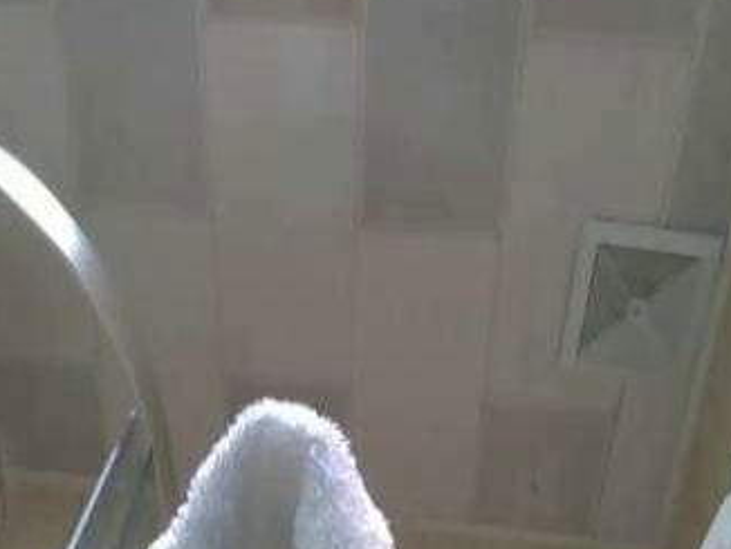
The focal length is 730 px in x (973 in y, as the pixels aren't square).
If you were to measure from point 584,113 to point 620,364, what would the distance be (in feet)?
1.400

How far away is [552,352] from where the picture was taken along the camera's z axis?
1601 mm

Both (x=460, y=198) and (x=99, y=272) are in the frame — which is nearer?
(x=99, y=272)

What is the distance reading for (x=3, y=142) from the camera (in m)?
1.516

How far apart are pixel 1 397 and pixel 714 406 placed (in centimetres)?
163.7

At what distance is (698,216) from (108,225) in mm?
1221

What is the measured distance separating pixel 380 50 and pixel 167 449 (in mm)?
697

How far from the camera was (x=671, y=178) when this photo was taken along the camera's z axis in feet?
4.810

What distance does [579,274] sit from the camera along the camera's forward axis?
1540 mm

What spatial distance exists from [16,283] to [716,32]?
1.491 metres

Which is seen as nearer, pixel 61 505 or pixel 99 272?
pixel 99 272

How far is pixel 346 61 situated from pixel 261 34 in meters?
0.169

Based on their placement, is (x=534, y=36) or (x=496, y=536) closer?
(x=534, y=36)

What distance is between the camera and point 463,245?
5.043 ft

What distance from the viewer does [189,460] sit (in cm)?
173.5

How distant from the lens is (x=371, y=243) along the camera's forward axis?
155.2cm

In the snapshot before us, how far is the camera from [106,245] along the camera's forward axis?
5.210 ft

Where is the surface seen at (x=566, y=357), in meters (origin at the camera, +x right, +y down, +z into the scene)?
(0.432, 0.136, 1.601)

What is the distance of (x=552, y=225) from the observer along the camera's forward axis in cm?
151.2

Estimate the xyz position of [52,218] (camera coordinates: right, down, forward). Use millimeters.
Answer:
(-515, -70, 1177)

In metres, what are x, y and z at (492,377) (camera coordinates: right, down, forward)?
(0.279, 0.173, 1.630)
